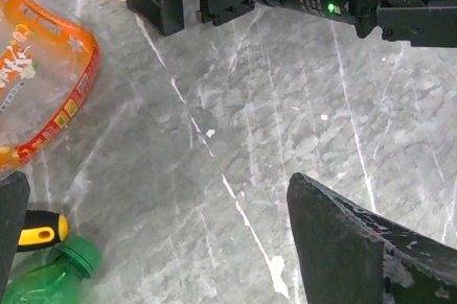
Q1. Suppose the cap at (78, 250) gets flicked horizontally so it crosses the whole picture before leaving. Does it go left or right?
(A) left
(B) right
A1. (B) right

Q2. If I push the cap at (78, 250) from its left side, will it move away from the centre or toward the centre of the photo?
(A) toward the centre
(B) away from the centre
A2. (A) toward the centre

